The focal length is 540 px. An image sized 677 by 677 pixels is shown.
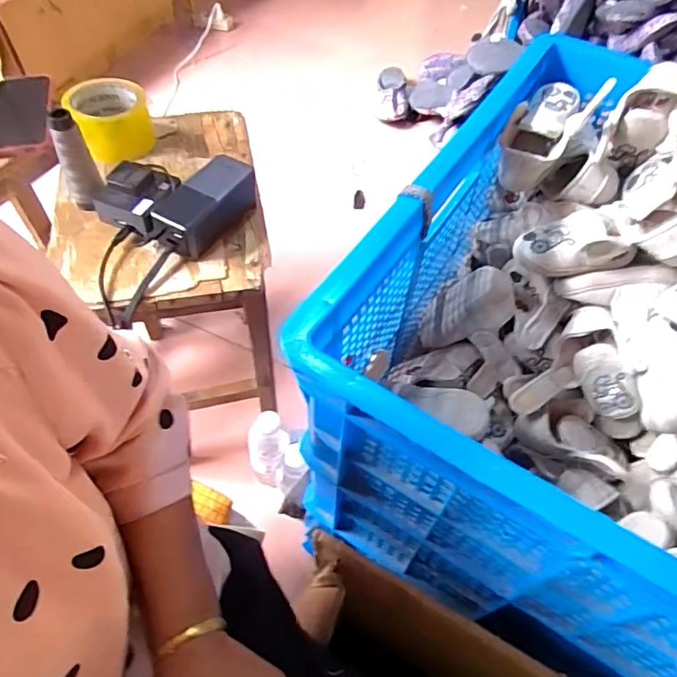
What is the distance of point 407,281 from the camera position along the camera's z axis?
0.60 metres

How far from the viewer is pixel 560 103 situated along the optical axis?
2.234 ft

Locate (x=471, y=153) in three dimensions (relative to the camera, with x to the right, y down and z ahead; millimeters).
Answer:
(148, -206, 597)

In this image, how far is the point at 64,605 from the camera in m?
0.28

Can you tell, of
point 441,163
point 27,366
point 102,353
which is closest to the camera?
point 27,366

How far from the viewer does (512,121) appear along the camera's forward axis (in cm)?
67.2

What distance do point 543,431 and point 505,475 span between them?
0.39m

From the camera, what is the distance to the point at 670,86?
0.64 metres

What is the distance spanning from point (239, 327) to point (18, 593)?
86.3 centimetres

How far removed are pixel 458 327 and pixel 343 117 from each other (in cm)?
106.3

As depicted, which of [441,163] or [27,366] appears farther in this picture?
[441,163]

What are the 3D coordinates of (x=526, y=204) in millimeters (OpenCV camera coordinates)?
(258, -184, 737)

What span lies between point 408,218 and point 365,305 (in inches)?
3.62

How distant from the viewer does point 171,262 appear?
0.59 m

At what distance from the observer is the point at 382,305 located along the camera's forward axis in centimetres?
55.9

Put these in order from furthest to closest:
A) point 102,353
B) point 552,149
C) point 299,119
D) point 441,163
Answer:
1. point 299,119
2. point 552,149
3. point 441,163
4. point 102,353

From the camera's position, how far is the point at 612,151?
70.4 cm

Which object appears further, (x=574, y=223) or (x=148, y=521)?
(x=574, y=223)

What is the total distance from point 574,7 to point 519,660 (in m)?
1.48

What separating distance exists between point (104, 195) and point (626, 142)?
25.56 inches

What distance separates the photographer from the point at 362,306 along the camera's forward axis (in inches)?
19.85

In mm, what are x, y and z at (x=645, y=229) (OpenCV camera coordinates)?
(364, -129, 637)

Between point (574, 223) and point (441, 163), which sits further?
point (574, 223)
